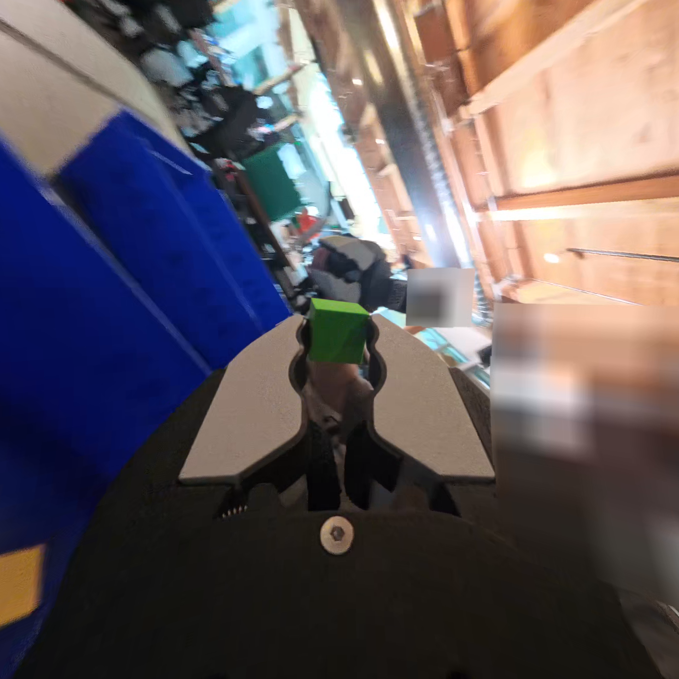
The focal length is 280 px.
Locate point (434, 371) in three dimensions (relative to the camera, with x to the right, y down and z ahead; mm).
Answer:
(31, 10, 92)

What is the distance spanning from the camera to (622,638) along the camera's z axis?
0.04 m

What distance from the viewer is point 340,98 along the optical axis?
16.152ft

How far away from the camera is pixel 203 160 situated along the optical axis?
2028mm

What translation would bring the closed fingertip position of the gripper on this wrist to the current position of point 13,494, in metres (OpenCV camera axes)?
(-0.175, 0.093, 0.010)

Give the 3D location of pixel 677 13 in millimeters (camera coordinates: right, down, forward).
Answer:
(2032, -1960, 1713)

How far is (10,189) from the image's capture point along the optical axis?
0.450ft

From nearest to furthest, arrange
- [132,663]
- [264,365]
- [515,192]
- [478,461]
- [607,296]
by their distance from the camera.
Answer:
[132,663]
[478,461]
[264,365]
[607,296]
[515,192]

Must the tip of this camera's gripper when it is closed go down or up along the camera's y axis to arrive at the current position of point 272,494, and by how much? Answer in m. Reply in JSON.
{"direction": "down", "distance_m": 0.042}

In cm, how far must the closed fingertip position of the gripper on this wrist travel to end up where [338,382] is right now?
26.8

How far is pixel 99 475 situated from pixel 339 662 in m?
0.23

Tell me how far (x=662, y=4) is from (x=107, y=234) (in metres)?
3.29

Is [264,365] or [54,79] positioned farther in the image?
[54,79]

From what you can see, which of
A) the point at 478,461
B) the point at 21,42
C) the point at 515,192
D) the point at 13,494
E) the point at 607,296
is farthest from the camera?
the point at 515,192

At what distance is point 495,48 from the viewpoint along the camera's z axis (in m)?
2.93

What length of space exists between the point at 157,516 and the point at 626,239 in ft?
12.56

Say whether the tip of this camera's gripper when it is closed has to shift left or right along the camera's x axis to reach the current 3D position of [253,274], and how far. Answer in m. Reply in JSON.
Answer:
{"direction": "left", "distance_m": 0.155}

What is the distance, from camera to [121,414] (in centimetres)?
18.8

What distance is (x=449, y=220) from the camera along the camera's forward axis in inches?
153.50

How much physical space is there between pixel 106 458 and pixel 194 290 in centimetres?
18.9

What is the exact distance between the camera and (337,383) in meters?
0.40

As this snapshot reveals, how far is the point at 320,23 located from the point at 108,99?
5.97 m

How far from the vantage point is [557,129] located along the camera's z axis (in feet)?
8.98

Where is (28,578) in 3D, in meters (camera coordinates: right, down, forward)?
(-0.137, 0.105, 0.125)

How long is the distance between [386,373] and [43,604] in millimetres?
213

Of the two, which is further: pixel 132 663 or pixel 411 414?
pixel 411 414
